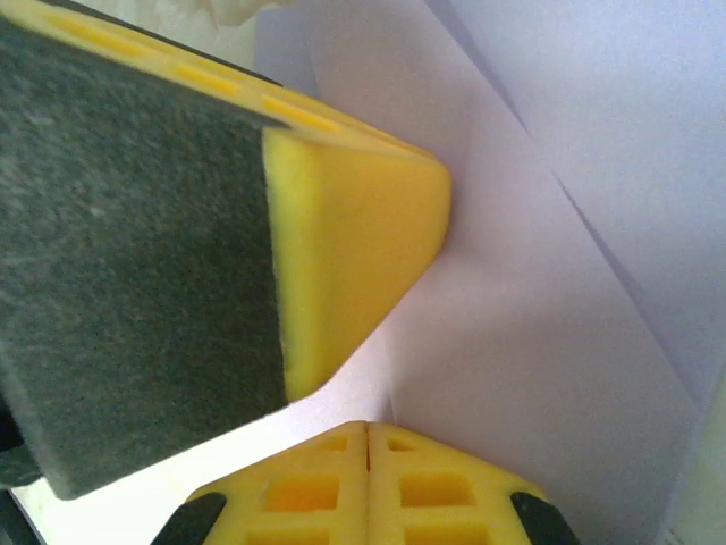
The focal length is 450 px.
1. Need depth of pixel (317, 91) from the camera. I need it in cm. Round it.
9 cm
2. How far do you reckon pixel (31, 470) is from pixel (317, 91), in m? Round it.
0.08 m
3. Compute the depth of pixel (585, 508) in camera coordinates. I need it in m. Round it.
0.07 m
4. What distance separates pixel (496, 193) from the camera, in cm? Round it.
7 cm
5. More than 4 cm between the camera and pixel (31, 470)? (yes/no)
yes
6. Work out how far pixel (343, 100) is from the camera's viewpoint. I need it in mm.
90 mm
